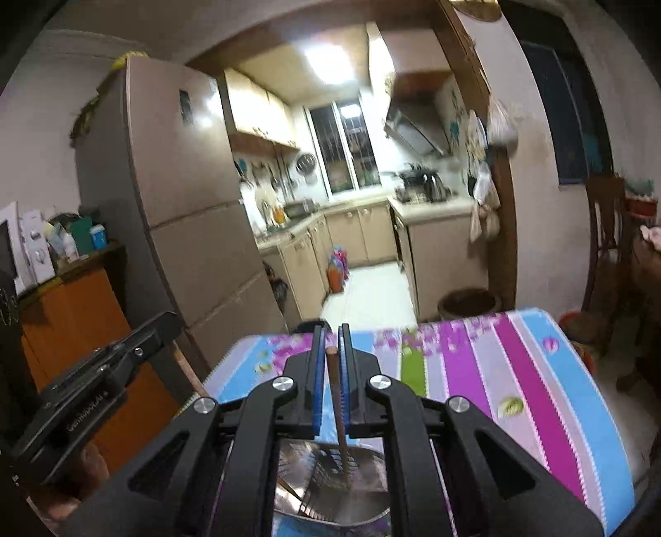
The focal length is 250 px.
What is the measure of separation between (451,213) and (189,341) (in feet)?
4.800

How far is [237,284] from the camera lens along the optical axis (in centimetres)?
100.9

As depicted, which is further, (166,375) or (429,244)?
(429,244)

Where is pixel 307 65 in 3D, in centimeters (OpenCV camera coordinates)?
(-24.3, -203.0, 184.9)

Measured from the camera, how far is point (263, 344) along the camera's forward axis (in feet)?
2.026

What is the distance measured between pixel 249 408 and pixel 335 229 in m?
2.961

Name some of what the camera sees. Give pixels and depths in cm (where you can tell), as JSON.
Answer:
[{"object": "tall fridge", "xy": [186, 207], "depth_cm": 77.1}, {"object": "brown jar", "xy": [469, 304], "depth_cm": 139.7}, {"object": "orange cabinet", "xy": [83, 310]}, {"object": "striped floral cloth", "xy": [517, 372], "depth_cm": 31.6}, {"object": "brown chopstick", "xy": [337, 393]}]

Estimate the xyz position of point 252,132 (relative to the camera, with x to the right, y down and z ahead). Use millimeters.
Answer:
(-640, -1129, 1735)

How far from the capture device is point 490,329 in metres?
0.439

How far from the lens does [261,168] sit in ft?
8.702

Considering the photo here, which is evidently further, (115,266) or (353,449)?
(115,266)

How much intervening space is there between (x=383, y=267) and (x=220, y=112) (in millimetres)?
2420

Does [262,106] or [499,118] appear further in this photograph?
[262,106]

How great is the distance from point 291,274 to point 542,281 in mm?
1646

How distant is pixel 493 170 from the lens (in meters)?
1.038

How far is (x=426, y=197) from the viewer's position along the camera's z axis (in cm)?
172.8

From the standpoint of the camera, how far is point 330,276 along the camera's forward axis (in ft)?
8.538

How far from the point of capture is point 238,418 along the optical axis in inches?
2.53
